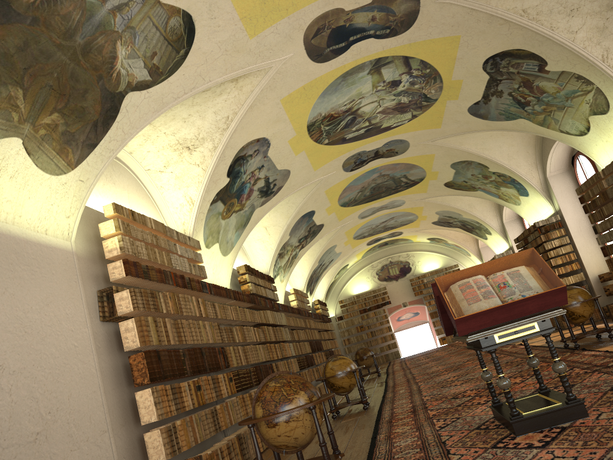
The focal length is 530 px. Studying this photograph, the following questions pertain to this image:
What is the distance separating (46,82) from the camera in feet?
22.6

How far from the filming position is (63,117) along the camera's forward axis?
7.41m

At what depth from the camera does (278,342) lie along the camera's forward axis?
18437mm

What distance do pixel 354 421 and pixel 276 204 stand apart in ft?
26.2

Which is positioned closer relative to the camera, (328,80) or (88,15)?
(88,15)

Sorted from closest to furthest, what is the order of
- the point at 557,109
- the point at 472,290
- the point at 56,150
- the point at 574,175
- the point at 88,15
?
the point at 472,290 → the point at 88,15 → the point at 56,150 → the point at 557,109 → the point at 574,175

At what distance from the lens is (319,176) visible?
707 inches

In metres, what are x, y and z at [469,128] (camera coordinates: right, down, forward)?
(5.11, -3.53, 16.69)

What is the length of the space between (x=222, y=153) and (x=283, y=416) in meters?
7.28

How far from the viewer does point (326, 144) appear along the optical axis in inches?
621

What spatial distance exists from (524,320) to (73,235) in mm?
6462

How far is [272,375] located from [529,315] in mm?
3188

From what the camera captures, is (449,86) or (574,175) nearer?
(449,86)

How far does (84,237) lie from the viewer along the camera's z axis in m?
8.70

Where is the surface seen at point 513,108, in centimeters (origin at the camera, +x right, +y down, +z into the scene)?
(576, -367, 1473)

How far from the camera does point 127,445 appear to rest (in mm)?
7981

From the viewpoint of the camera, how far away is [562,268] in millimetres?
18403

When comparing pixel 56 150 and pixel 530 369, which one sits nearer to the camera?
pixel 56 150

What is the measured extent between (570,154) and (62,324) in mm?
17369

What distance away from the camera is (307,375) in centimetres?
2052

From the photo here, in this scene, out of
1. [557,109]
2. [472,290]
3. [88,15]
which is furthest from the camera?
[557,109]

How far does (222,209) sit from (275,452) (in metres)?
7.93

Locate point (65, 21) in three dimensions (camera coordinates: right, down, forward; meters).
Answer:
(-3.01, -2.74, 6.64)
